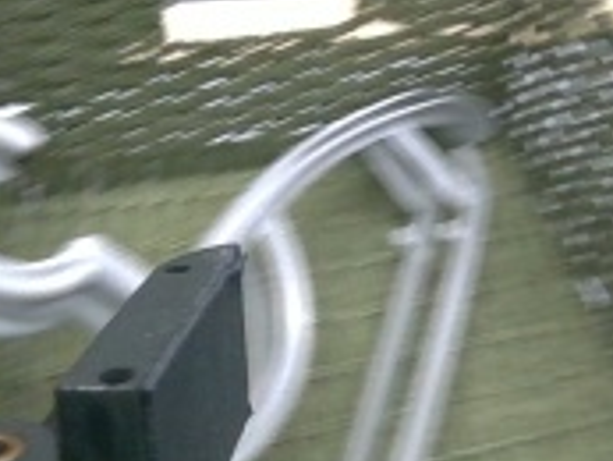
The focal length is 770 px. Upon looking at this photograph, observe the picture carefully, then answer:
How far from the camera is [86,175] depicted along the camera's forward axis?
14.81 inches

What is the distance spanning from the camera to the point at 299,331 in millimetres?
304

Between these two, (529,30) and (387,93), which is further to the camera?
(387,93)

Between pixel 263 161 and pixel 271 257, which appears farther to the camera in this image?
pixel 263 161

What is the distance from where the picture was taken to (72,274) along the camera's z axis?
223mm

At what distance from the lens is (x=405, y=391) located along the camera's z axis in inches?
12.15

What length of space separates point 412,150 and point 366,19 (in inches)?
2.53

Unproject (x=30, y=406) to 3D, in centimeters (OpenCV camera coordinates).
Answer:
(-10.2, 6.6, 30.1)

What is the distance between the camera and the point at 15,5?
0.314 metres

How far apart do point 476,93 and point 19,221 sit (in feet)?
0.752

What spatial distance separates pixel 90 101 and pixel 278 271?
0.376ft

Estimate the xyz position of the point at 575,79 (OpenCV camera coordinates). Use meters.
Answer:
(0.117, -0.066, 0.325)

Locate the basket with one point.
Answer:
(178, 239)

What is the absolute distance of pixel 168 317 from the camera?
8.6 cm

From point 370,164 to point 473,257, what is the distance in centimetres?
7.7

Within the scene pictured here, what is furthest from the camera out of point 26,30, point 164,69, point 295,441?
point 164,69

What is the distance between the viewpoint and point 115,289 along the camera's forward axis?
0.231m

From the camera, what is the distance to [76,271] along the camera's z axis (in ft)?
0.734
